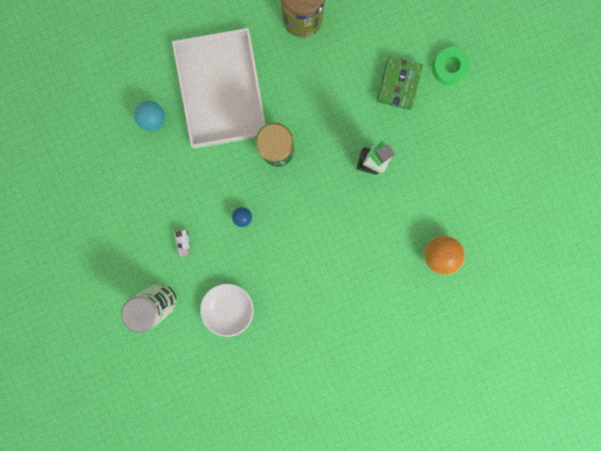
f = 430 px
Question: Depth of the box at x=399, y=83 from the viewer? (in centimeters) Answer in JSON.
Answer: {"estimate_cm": 82.8}

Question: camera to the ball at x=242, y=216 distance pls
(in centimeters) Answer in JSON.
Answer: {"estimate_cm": 82.7}

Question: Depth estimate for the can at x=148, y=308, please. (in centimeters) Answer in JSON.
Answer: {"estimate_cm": 75.2}

